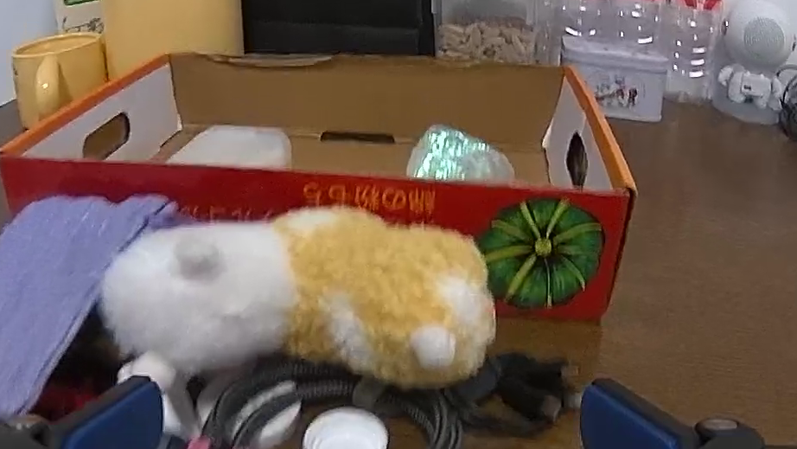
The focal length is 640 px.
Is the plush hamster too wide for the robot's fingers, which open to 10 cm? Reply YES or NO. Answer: NO.
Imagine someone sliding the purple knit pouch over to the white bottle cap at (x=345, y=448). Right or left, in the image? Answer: Right.
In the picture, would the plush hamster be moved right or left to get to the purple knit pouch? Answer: Left.
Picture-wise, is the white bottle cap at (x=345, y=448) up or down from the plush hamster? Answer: Down.
